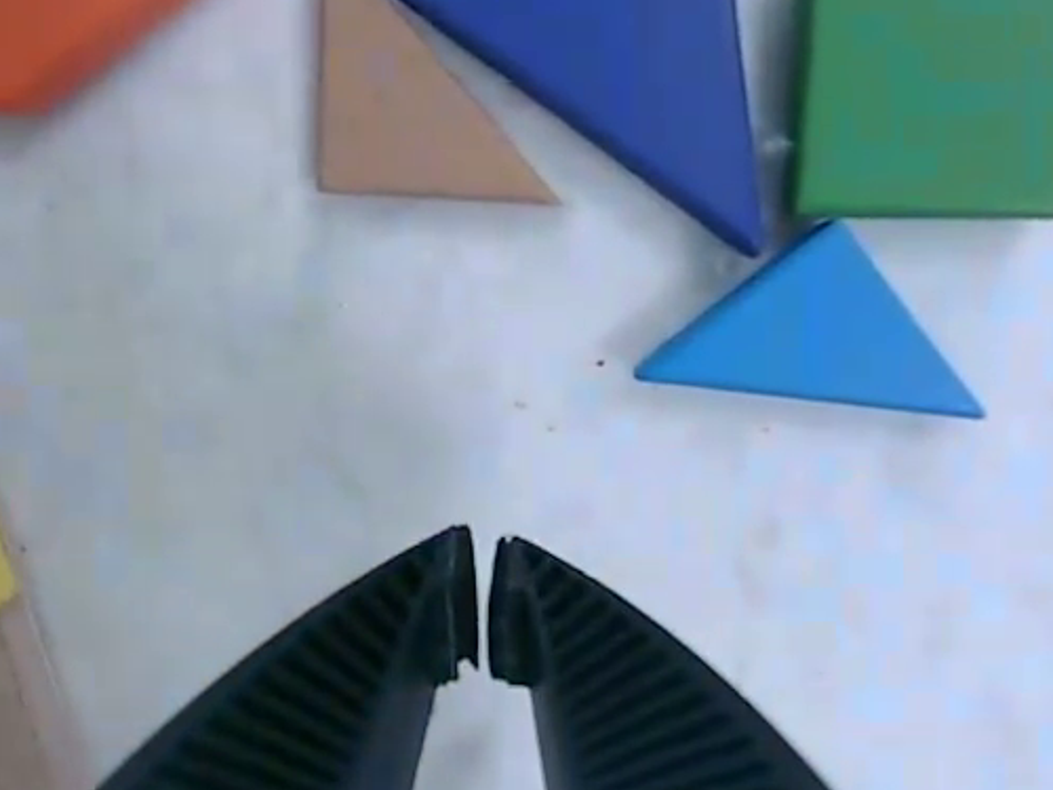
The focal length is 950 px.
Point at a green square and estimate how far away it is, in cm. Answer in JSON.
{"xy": [946, 41], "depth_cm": 12.1}
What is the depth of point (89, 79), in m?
0.138
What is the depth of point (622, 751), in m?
0.091
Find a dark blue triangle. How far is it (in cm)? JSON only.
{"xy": [605, 13], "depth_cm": 12.5}
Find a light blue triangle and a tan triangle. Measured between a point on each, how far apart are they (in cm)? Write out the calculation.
Light blue triangle: at (816, 329), depth ~ 13.1 cm
Tan triangle: at (403, 129), depth ~ 13.1 cm
Offset across the image ~ 6.3 cm
Depth offset = 13.1 - 13.1 = 0.0 cm
Total distance = sqrt(offset across the image**2 + depth offset**2) = sqrt(6.3**2 + 0.0**2) = 6.3 cm
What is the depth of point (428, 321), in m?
0.142
